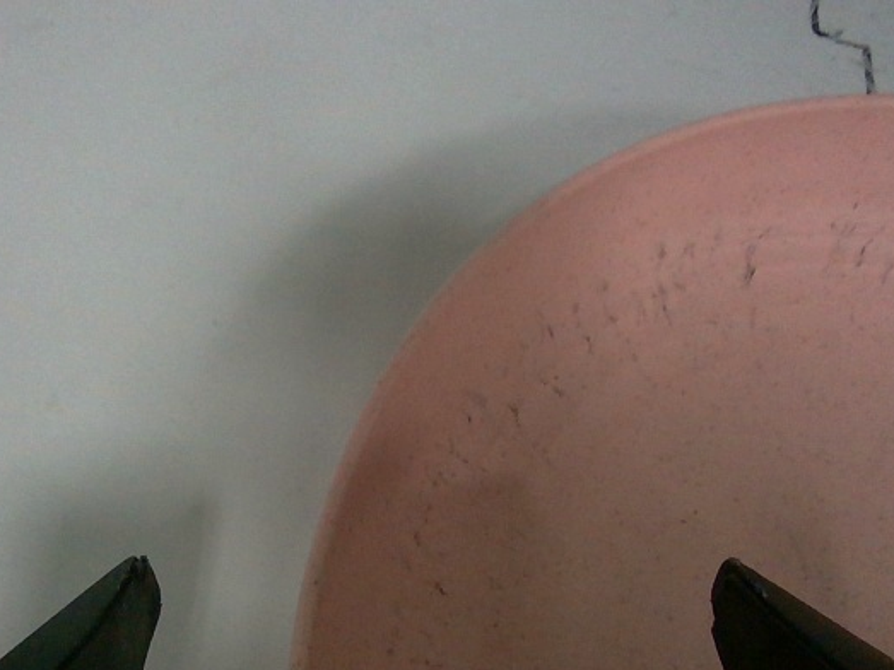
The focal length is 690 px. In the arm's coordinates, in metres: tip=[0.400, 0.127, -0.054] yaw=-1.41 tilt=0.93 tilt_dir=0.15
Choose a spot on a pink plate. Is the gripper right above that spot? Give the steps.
Pink plate: pixel (650, 392)
Going straight down, the gripper lands at: (406, 584)
Gap right in the picture ≈ 0.050 m
Gap up in the picture ≈ 0.040 m
Picture right, in the arm's axes = (cos(yaw), sin(yaw)) = (cos(-1.41), sin(-1.41)) = (0.160, -0.987)
Picture up, in the arm's axes = (-sin(yaw), cos(yaw)) = (0.987, 0.160)
Move = gap right · picture right + gap up · picture up = 0.050 · (0.160, -0.987) + 0.040 · (0.987, 0.160) = (0.047, -0.043) m
Goal = tip + move = (0.400, 0.127) + (0.047, -0.043) = (0.447, 0.084) m
Length of the move = √(0.047² + (-0.043)²) = 0.064 m
Lined up (within 0.02 m)? 0.064 ≥ 0.02, so no
